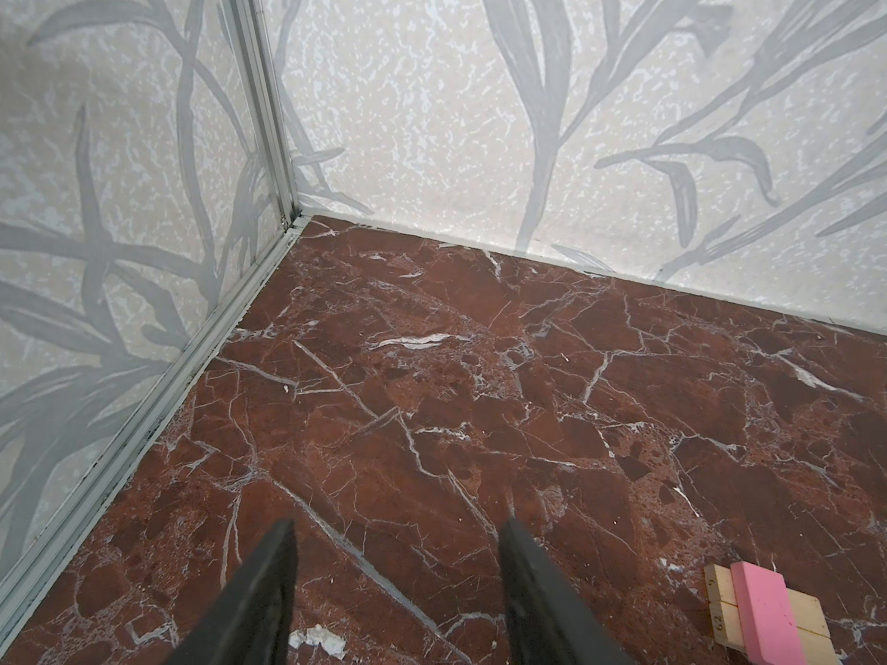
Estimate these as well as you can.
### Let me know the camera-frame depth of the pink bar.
26.7cm

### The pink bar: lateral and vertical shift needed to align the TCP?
right by 26.5cm, down by 21.6cm

